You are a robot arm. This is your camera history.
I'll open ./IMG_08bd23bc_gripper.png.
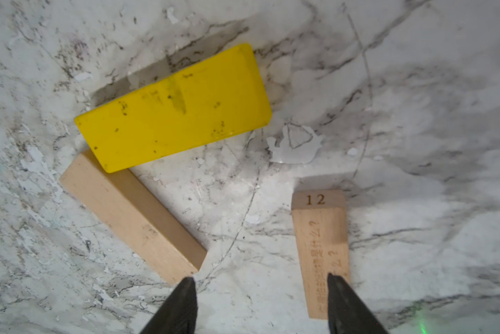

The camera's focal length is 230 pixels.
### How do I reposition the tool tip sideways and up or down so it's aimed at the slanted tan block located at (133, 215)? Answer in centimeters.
The offset is 7.0 centimeters left and 0.2 centimeters up.

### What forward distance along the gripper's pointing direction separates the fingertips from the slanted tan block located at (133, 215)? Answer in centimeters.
The slanted tan block located at (133, 215) is 4.2 centimeters ahead.

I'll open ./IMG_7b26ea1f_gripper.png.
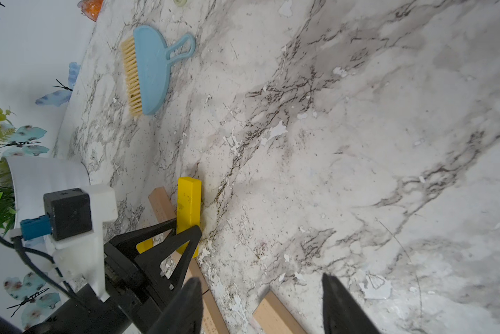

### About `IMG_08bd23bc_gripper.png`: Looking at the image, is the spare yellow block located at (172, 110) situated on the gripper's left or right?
Left!

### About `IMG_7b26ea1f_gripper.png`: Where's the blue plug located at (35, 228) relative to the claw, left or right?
Left!

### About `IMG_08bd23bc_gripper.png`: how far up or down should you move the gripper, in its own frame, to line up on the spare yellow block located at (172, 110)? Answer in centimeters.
Nudge it 6.1 centimeters up.

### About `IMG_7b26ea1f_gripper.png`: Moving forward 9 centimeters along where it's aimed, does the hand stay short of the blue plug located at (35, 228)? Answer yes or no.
no

